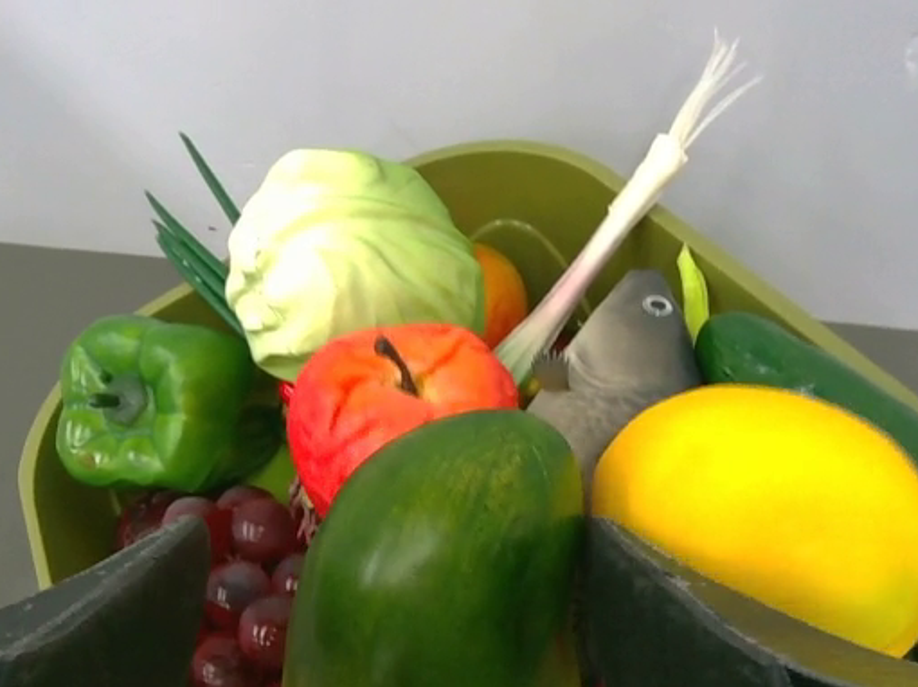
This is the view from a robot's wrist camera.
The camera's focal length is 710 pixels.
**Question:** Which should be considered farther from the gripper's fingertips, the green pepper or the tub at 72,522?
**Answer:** The tub

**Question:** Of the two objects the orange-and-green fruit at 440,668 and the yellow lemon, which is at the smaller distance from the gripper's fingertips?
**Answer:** The orange-and-green fruit

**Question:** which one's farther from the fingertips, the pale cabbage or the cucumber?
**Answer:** The cucumber

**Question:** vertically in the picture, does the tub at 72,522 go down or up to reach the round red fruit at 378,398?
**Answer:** Up

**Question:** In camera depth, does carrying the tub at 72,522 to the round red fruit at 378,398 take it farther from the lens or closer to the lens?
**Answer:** Closer

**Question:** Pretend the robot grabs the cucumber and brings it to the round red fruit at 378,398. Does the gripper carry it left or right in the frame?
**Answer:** Left

